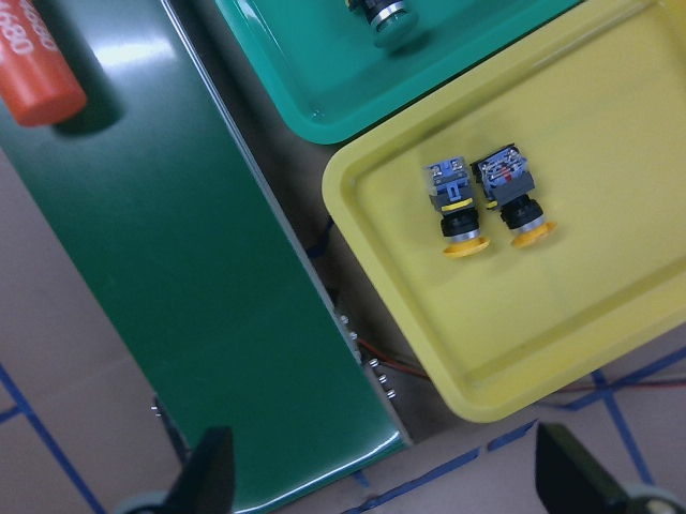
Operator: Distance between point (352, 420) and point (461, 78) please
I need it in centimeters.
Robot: ~26.9 centimeters
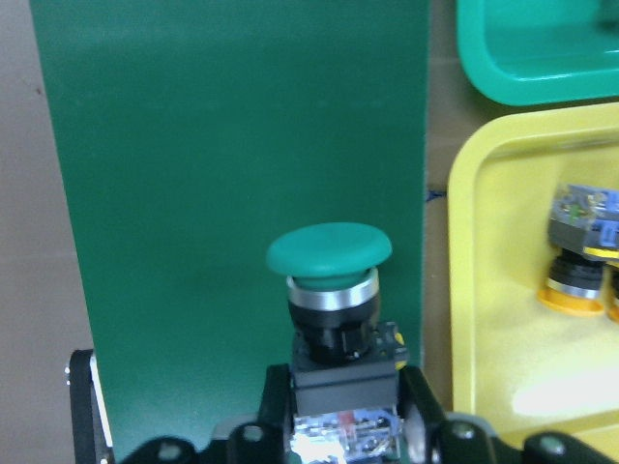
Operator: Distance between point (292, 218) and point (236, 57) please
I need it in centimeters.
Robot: ~6.8 centimeters
